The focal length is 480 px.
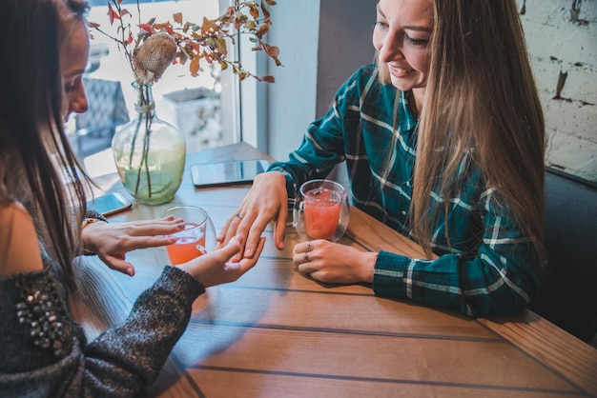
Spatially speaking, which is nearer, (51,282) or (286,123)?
(51,282)

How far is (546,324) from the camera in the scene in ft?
2.71

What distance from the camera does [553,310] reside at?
3.71ft

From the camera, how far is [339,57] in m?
1.69

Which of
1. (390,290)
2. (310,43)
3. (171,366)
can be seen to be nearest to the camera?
(171,366)

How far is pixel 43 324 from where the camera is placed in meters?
0.58

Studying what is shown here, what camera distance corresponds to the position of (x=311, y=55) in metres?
1.68

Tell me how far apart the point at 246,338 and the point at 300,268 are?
0.20 meters

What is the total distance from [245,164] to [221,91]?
844mm

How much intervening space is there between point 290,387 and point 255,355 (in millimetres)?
81

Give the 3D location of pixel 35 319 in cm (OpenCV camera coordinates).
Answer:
(-32, 15, 58)

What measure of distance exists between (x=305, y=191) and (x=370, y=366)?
45cm

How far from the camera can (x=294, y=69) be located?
5.91ft

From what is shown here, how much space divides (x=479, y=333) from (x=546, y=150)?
2.65 feet

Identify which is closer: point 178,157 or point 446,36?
point 446,36

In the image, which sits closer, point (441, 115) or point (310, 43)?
point (441, 115)

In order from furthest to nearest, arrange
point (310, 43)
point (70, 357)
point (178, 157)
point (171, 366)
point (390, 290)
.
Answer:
point (310, 43)
point (178, 157)
point (390, 290)
point (171, 366)
point (70, 357)

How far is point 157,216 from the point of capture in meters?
1.05

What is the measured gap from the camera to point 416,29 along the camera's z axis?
930 millimetres

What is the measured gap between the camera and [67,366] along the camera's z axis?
1.96 ft

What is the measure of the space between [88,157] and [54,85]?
4.31 ft

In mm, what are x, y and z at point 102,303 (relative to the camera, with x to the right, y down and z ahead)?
(-338, 180, 827)

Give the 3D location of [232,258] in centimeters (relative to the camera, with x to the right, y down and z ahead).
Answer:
(-13, 11, 92)
